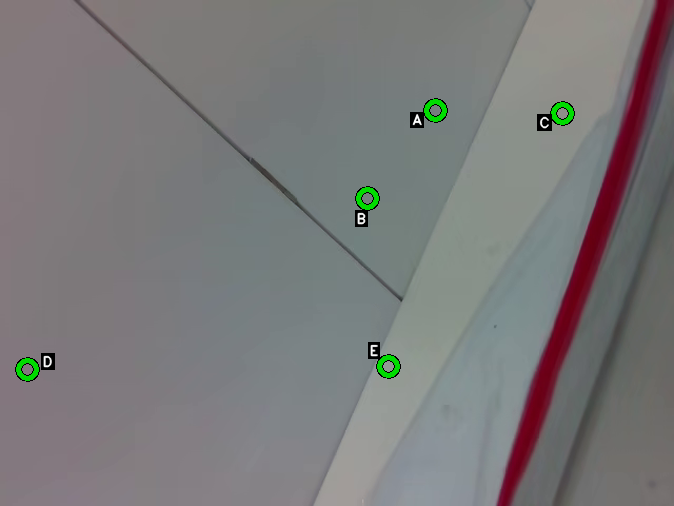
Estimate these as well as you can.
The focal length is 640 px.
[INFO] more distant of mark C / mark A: Mark A
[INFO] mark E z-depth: 48.2cm
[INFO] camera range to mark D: 32.0cm
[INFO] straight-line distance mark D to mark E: 25.3cm
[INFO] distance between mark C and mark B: 15.6cm
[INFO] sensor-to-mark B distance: 49.3cm
